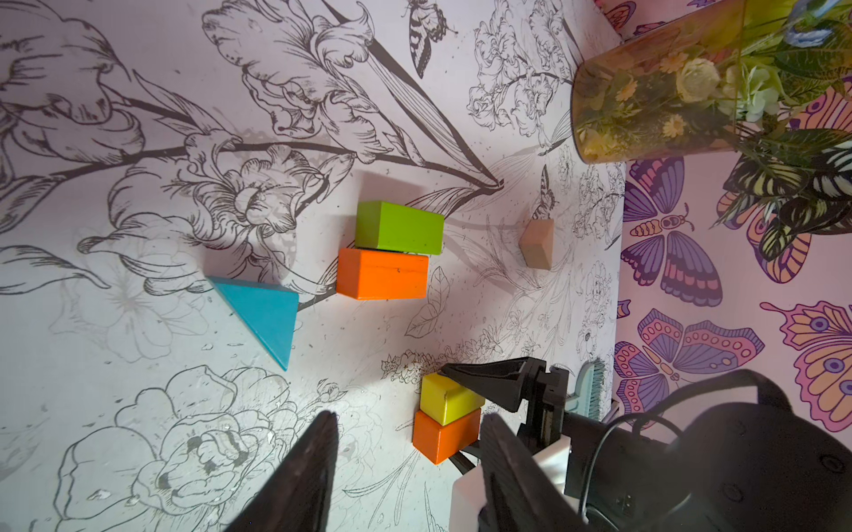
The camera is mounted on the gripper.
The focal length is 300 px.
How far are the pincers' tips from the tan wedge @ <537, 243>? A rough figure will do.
The fingertips are 0.30 metres from the tan wedge @ <537, 243>.
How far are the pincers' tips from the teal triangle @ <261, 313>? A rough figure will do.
The fingertips are 0.10 metres from the teal triangle @ <261, 313>.
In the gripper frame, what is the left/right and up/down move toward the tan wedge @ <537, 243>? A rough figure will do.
To center the tan wedge @ <537, 243> on the tool axis, the gripper moves 0.15 metres to the right and 0.05 metres down.
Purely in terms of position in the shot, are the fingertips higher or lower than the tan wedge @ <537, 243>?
The fingertips are lower in the shot.
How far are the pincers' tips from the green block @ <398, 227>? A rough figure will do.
The fingertips are 0.13 metres from the green block @ <398, 227>.
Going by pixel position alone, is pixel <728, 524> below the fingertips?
Yes.
